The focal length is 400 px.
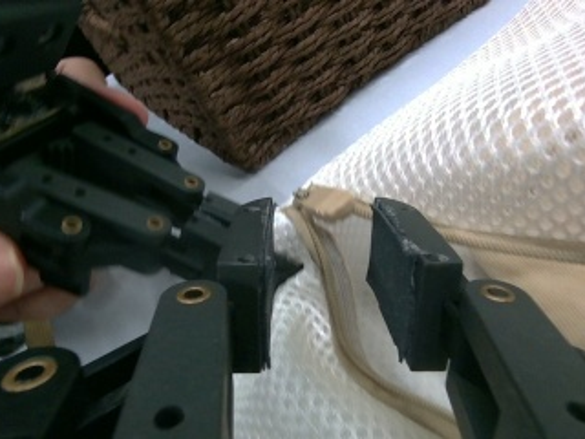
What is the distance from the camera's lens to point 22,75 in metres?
0.122

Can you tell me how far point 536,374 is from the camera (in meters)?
0.053

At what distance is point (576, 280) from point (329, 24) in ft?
0.527

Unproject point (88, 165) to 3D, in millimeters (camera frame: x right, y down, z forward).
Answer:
(-70, -19, 138)

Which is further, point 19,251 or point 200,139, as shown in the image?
point 200,139

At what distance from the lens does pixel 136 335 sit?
0.606 feet

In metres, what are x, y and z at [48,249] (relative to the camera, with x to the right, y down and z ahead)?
(-0.071, 0.009, 0.117)

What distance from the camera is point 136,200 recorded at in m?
0.142

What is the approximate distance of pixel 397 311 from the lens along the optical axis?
0.270ft

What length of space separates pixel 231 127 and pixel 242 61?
0.031m

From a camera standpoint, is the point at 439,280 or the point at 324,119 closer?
the point at 439,280

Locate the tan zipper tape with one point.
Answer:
(329, 266)

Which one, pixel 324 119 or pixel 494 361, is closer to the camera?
pixel 494 361

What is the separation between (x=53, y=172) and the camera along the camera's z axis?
0.117 m

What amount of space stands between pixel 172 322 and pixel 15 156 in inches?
3.54

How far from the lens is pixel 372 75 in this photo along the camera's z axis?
238 mm

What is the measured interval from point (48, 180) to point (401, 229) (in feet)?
0.328

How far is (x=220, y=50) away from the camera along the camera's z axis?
0.588 feet
